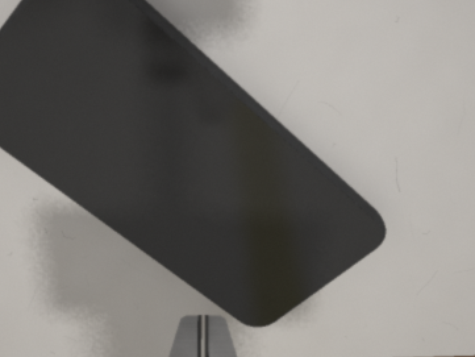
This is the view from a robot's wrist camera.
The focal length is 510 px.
<question>How should I move, left or right, to get my gripper in line with the phone?</question>
<answer>left</answer>
<question>How far is the phone beyond where the jaws currently end, along the gripper axis (inches)? Leave out the unit.</question>
<answer>2.5</answer>
<question>Up or down from the gripper's aim in the wrist cam: how far to the phone (inches)? Leave out the unit. Count down as positive.</question>
<answer>-0.8</answer>
